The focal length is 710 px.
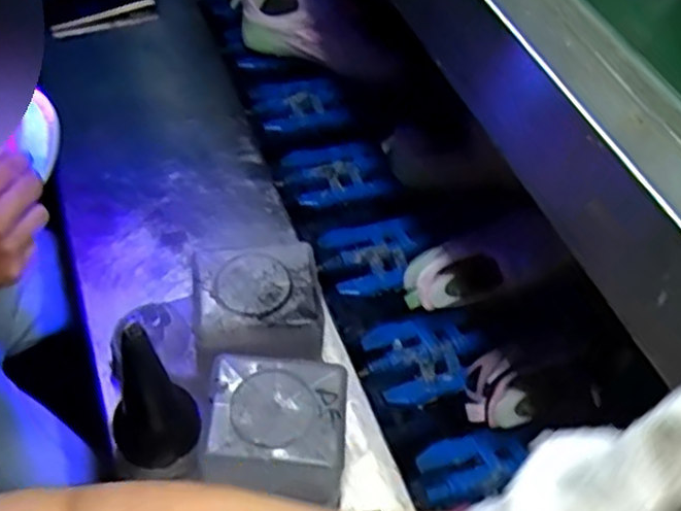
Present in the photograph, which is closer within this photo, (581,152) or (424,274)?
(581,152)

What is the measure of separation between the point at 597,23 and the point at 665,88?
0.206 feet

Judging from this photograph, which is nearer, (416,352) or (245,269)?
(245,269)

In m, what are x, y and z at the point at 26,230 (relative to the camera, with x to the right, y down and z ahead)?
(-0.255, -0.020, 0.574)

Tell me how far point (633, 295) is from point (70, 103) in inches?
37.69

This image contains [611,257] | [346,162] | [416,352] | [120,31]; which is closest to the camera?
[611,257]

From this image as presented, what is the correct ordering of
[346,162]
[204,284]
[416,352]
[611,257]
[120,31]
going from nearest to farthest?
[611,257] < [204,284] < [416,352] < [346,162] < [120,31]

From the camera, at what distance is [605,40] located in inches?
16.71

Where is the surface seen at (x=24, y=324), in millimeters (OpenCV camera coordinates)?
(-442, 96, 989)

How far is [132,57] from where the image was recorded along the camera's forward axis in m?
1.083

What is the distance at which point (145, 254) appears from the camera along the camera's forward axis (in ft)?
2.531

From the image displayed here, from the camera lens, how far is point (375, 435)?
675 millimetres

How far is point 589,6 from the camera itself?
0.446 m

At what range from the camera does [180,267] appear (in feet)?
2.501

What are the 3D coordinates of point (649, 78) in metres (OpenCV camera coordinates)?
(0.174, -0.100, 0.406)

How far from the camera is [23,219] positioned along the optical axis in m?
0.564

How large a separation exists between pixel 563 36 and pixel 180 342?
435 mm

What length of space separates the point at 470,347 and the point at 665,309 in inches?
17.07

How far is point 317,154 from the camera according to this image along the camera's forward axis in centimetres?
92.6

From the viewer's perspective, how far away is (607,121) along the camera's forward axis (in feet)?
1.221

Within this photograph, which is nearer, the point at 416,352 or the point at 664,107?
the point at 664,107

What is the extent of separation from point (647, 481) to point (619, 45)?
298 millimetres

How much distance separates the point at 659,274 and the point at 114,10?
87.6 cm
